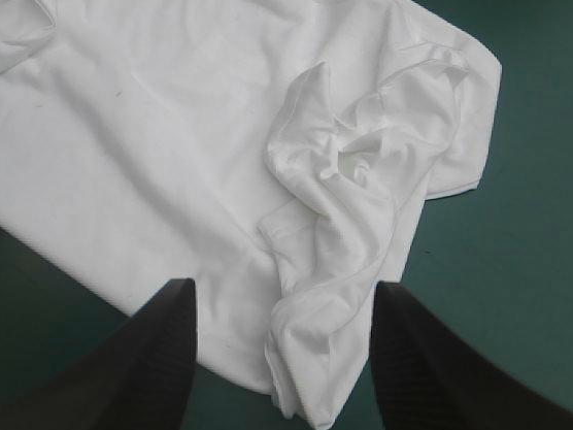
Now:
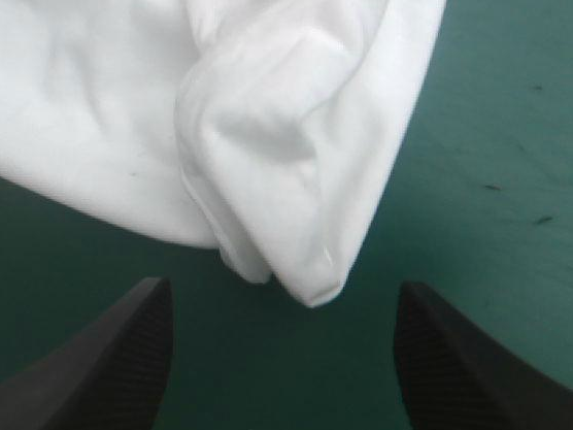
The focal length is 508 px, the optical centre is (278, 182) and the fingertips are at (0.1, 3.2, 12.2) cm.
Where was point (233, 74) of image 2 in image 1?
[301, 309]
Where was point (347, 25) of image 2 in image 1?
[352, 298]
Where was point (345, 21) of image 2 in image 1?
[351, 297]
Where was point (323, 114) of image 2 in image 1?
[335, 334]
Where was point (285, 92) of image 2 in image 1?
[323, 322]
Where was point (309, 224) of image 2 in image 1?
[321, 386]
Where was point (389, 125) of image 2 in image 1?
[362, 345]
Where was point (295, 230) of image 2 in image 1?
[314, 387]
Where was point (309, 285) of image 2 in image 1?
[317, 418]
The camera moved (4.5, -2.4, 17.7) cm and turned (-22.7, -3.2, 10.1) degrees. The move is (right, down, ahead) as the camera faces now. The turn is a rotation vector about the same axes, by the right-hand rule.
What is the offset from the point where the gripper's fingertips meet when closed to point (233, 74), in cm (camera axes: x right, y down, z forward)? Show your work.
Same point in image 1: (301, 309)
Lens distortion: small
With the camera's turn undone = (301, 309) rotated by (22.7, 3.2, -10.1) degrees = (333, 97)
Disparity in x = 333 − 233 = 100 px
Pixels from centre = 333 − 278 = 55 px
Depth = (focal length × move right − pixels from centre × move ahead) ÷ disparity = (508 × 4.5 − 55 × 17.7) ÷ 100 = (2286 − 973.5) ÷ 100 = 1312.5 ÷ 100 = 13.1 cm
Right of the camera = (x − centre x) × depth ÷ focal length = (233 − 278) × 13.1 ÷ 508 = -1.2 cm
Down from the camera = (y − centre y) × depth ÷ focal length = (74 − 182) × 13.1 ÷ 508 = -2.8 cm
Offset = (right, down, depth) − fingertips = (-1.2, -2.8, 13.1) − (0.1, 3.2, 12.2) = (-1.3, -6.0, 0.9) cm
Between the fingers? no
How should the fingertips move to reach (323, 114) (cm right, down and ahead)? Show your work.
Same point in image 1: (335, 334)
Lens distortion: small
With the camera's turn undone = (335, 334) rotated by (22.7, 3.2, -10.1) degrees = (369, 115)
Disparity in x = 369 − 323 = 46 px
Pixels from centre = 369 − 278 = 91 px
Depth = (focal length × move right − pixels from centre × move ahead) ÷ disparity = (508 × 4.5 − 91 × 17.7) ÷ 46 = (2286 − 1610.7) ÷ 46 = 675.3 ÷ 46 = 14.7 cm
Right of the camera = (x − centre x) × depth ÷ focal length = (323 − 278) × 14.7 ÷ 508 = 1.3 cm
Down from the camera = (y − centre y) × depth ÷ focal length = (114 − 182) × 14.7 ÷ 508 = -2.0 cm
Offset = (right, down, depth) − fingertips = (1.3, -2.0, 14.7) − (0.1, 3.2, 12.2) = (1.2, -5.2, 2.5) cm
Between the fingers? no
